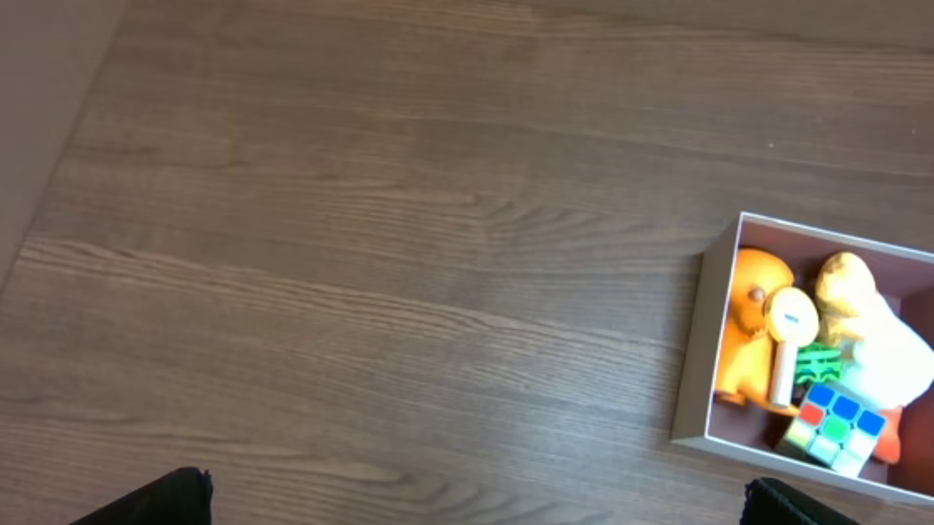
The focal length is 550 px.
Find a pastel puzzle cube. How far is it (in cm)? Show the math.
Position in the image: (834, 430)
Edges: (819, 462), (851, 397)
Size in the image = sqrt((851 - 819)**2 + (462 - 397)**2) = 72 px
True size ~ 5.8 cm
Distance from the camera = focal length * true size / size in the image = 550 * 5.8 / 72 = 44.3 cm
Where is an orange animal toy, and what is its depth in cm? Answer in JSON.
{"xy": [763, 275], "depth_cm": 46.6}
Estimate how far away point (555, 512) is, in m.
0.479
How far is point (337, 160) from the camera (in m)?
0.585
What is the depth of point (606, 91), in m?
0.595
